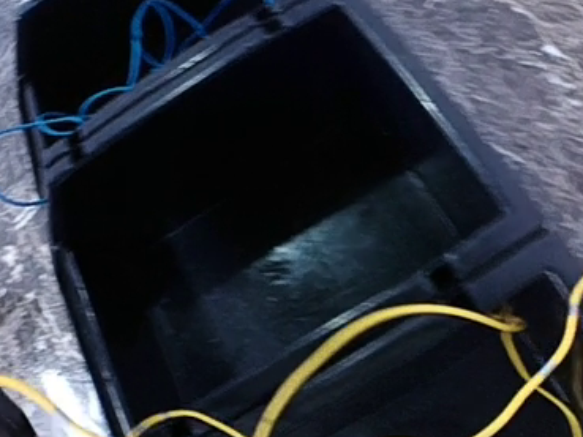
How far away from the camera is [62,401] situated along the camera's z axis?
25.5 centimetres

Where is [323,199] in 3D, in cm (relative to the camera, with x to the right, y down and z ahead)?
(1.4, -0.9, 24.8)

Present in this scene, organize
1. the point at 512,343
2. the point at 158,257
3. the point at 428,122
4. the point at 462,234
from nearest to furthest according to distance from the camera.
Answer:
the point at 428,122 < the point at 512,343 < the point at 462,234 < the point at 158,257

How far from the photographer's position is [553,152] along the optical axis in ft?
0.741

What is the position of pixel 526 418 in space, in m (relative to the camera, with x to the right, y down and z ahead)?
(0.091, 0.078, 0.187)

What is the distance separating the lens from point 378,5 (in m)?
0.284

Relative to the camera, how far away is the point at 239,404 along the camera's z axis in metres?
0.148

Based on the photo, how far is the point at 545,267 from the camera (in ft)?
0.444

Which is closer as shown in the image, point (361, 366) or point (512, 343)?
point (361, 366)

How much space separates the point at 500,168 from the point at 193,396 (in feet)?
0.538

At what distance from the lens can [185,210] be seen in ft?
0.838

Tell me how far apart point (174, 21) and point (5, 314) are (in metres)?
0.196

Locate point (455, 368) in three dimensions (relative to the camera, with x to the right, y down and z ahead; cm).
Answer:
(6.4, 5.9, 20.1)

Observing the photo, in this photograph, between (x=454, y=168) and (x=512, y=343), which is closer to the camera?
(x=454, y=168)

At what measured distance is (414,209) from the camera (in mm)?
233

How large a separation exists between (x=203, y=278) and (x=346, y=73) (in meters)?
0.114

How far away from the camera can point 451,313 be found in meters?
0.134

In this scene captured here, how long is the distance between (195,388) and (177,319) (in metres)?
0.034

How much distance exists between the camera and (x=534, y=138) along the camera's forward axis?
0.231 meters

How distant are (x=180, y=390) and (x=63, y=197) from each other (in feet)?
0.327

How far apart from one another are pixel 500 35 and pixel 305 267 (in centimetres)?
15.5

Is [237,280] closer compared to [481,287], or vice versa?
[481,287]

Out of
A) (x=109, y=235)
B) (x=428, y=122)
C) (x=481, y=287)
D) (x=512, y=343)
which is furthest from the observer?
(x=109, y=235)
